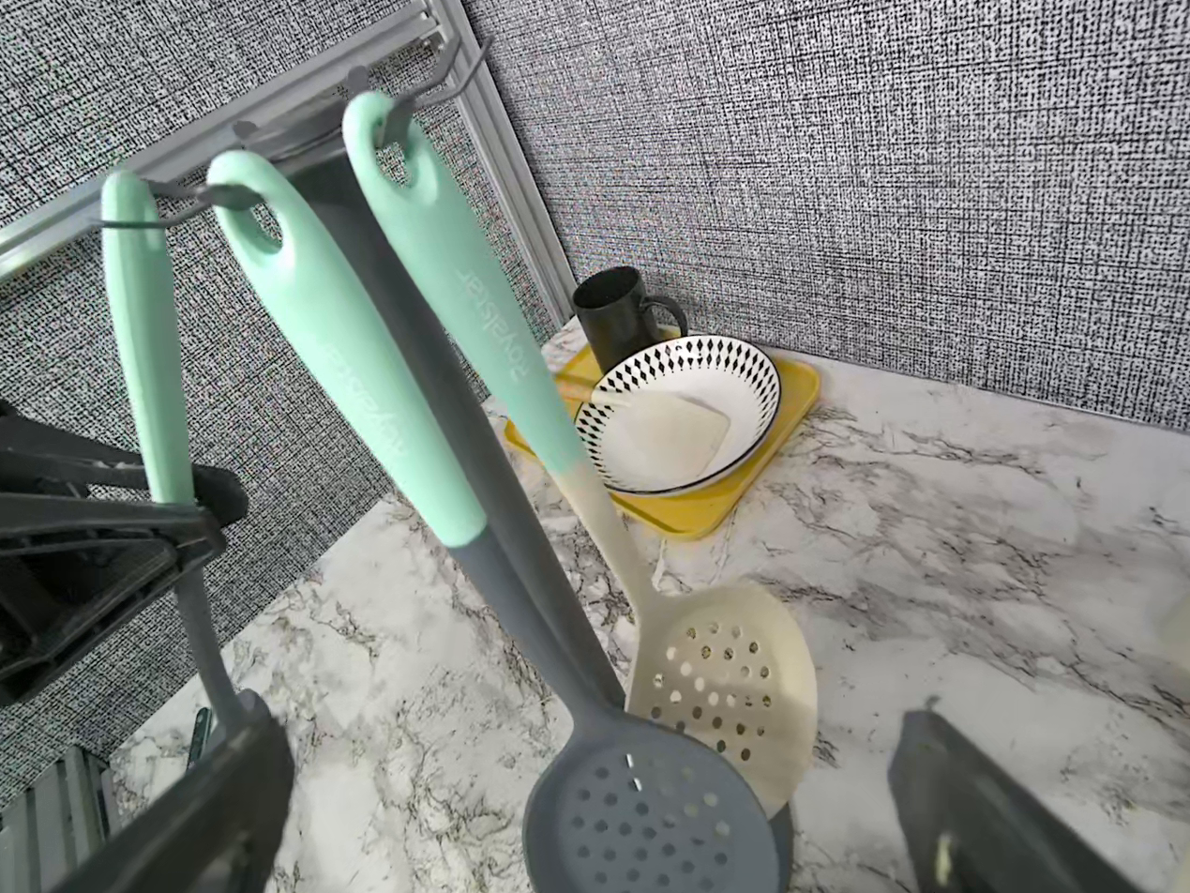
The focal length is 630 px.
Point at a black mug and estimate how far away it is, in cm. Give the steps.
Location: (612, 306)
Edges: (606, 269), (645, 347)
Size in the image = √((645 - 606)² + (347 - 269)²) = 87 px
True size ≈ 10.2 cm
Depth = focal length · true size / size in the image = 630 · 10.2 / 87 = 73.9 cm
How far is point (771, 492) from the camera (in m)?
0.558
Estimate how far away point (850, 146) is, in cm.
52.8
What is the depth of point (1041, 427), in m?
0.503
